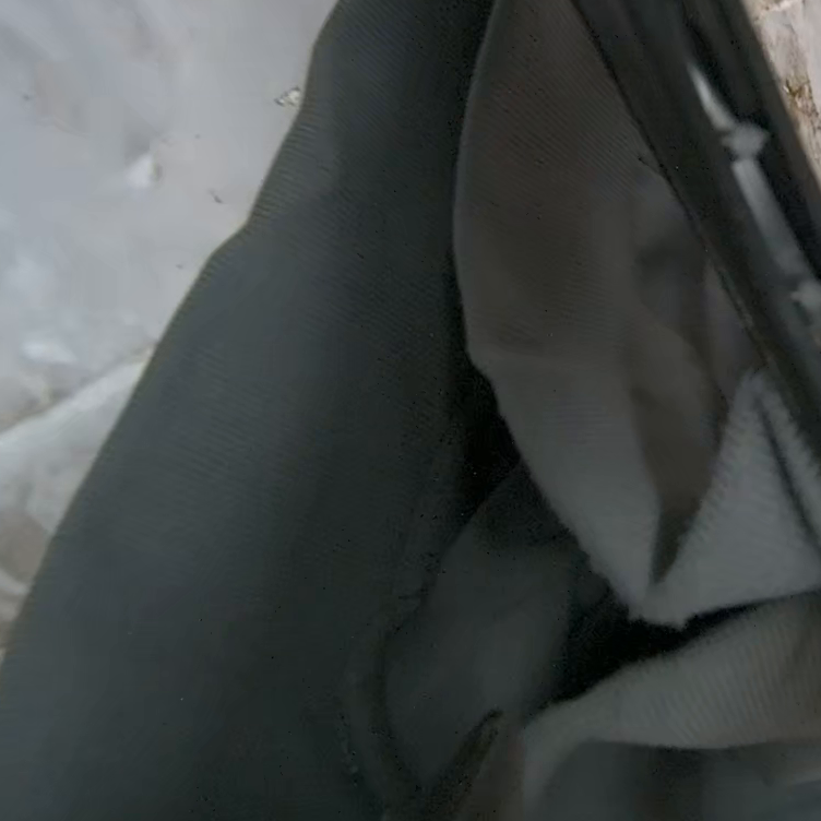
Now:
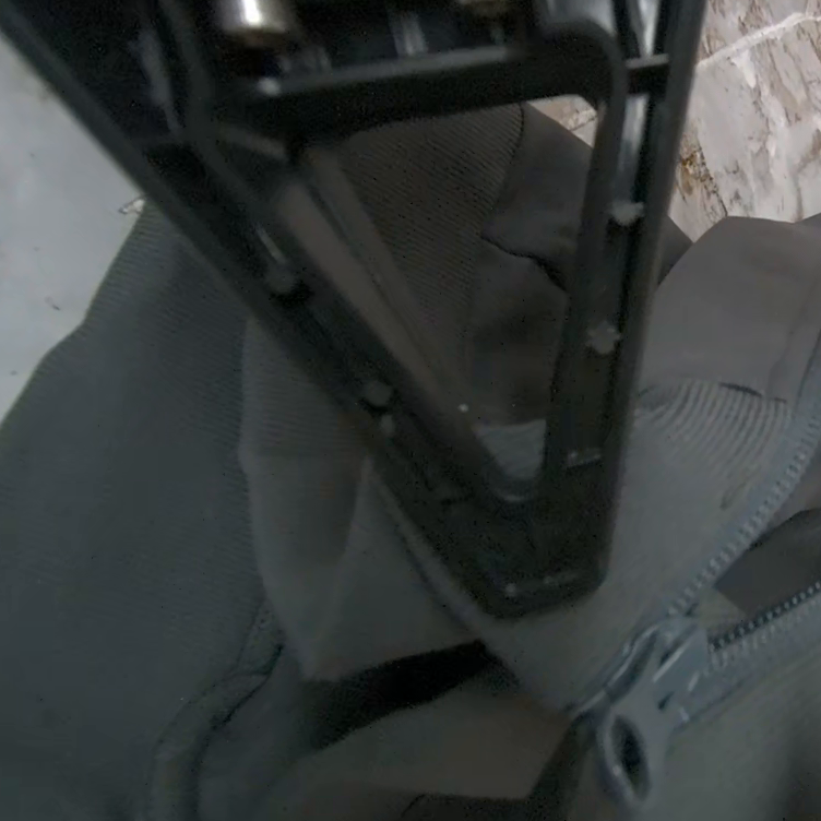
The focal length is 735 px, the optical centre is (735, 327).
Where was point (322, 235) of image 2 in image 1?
moved
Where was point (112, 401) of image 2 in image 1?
[277, 304]
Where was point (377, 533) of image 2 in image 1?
moved
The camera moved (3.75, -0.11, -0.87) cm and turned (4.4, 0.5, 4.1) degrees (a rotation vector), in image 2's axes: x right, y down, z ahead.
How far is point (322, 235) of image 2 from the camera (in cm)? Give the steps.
Same point in image 1: it moved, so can't triangulate
Estimated depth ≈ 8.0 cm
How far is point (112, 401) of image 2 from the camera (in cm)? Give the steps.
Same point in image 1: (277, 304)
Lens distortion: small
With the camera's turn undone = (277, 304) rotated by (-4.4, -0.5, -4.1) degrees = (269, 394)
Parallax in x = 269 − 112 = 157 px
Pixels from centre = 269 − 735 = -466 px
Depth = (focal length × move right − pixels from centre × move ahead) ÷ parallax = (735 × 3.75 − (-466) × (-0.87)) ÷ 157 = (2756.25 − 405.42) ÷ 157 = 2350.83 ÷ 157 = 15.0 cm
